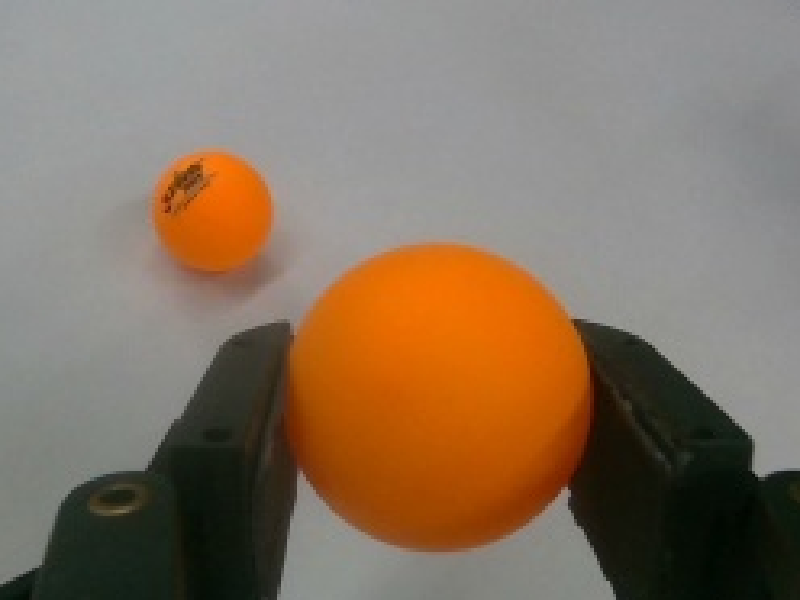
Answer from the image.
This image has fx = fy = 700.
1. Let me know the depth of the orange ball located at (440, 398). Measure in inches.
2.8 in.
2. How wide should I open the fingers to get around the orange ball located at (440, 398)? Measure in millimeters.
33 mm.
